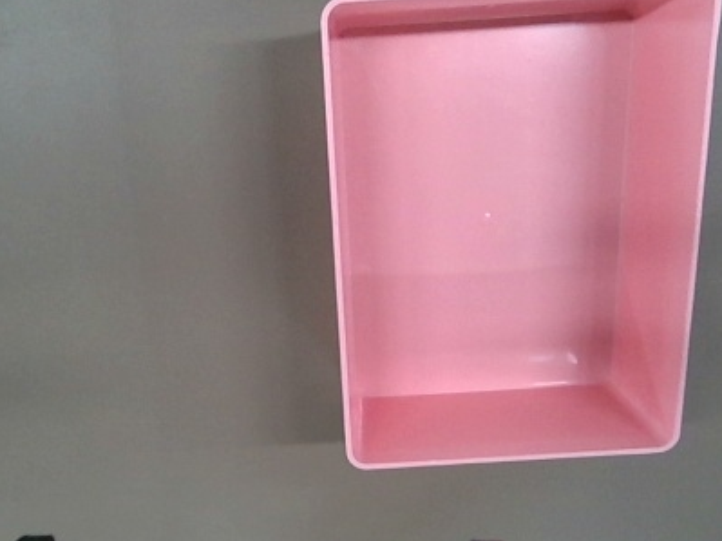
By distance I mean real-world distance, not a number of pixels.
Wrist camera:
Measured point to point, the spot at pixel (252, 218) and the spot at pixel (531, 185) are 22.1 cm apart.
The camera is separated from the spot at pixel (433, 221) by 56.6 cm.
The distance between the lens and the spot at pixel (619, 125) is 55.5 cm.
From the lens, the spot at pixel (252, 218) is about 55.8 cm away.
